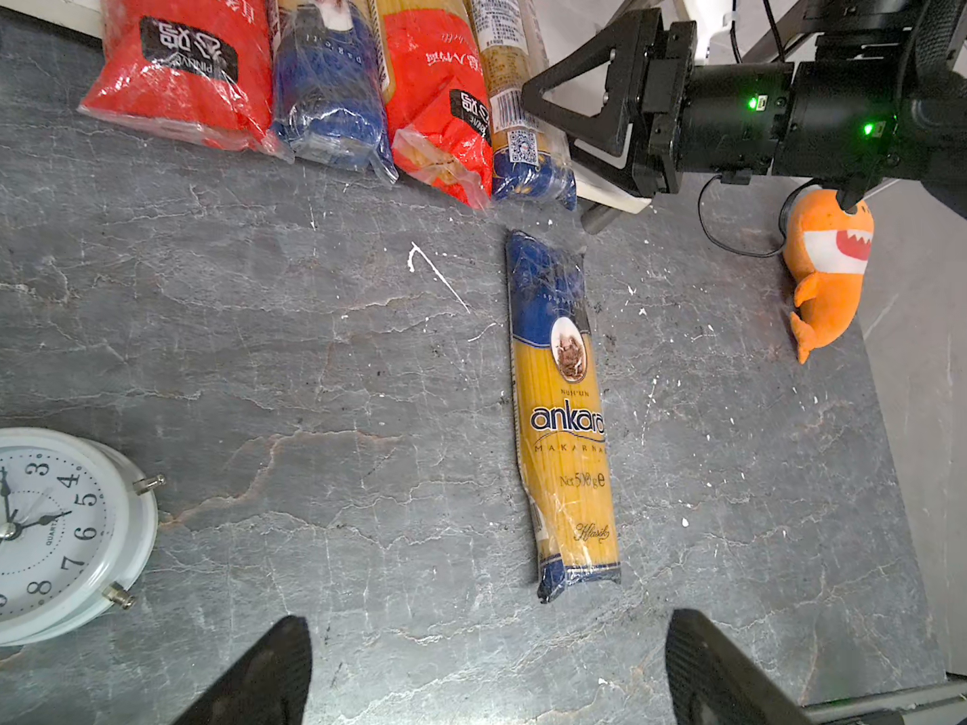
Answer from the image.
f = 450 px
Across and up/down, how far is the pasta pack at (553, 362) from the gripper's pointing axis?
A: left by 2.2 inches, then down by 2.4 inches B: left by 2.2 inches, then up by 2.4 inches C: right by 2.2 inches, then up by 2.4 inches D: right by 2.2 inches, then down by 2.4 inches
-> D
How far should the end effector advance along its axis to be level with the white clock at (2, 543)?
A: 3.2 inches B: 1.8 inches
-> A
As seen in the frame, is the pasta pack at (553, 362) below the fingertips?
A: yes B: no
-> B
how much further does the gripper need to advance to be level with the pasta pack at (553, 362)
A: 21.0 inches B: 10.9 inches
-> B
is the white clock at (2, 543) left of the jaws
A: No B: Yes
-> B
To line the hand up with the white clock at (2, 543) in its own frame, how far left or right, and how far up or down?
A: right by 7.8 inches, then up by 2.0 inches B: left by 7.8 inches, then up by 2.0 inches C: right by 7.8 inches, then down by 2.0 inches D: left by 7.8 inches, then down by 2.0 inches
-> D
